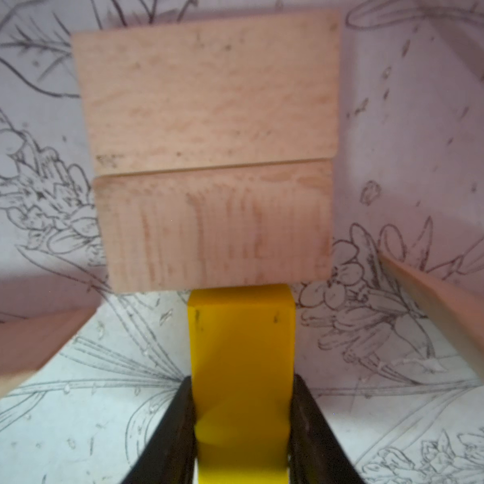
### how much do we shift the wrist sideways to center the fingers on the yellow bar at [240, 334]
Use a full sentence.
The TCP must translate sideways to align with the yellow bar at [240, 334], by 1 mm left.

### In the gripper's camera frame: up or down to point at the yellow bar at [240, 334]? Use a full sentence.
To face the yellow bar at [240, 334] head-on, the arm should shift in its camera frame up.

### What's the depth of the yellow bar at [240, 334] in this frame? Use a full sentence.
From where the picture was taken, the yellow bar at [240, 334] is about 76 mm away.

